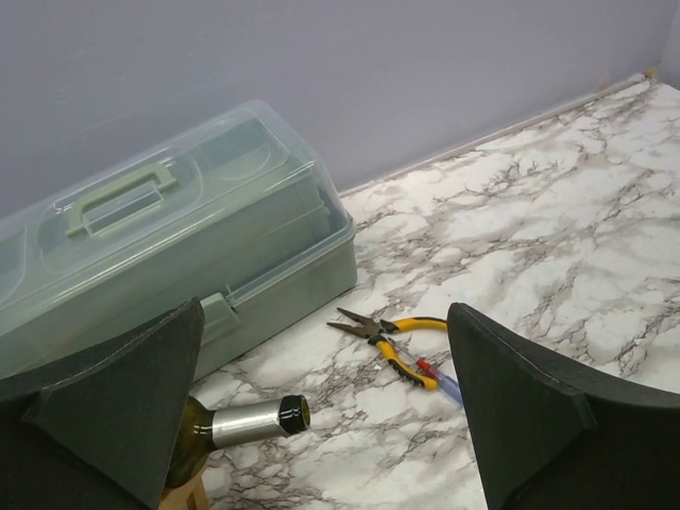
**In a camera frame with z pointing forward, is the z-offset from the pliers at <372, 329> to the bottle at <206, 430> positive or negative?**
negative

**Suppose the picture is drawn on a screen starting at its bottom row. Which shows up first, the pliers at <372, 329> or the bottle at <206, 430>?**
the bottle

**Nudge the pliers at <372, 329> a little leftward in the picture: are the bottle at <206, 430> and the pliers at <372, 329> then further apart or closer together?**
closer together

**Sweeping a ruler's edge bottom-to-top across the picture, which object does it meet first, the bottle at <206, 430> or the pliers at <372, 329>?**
the bottle

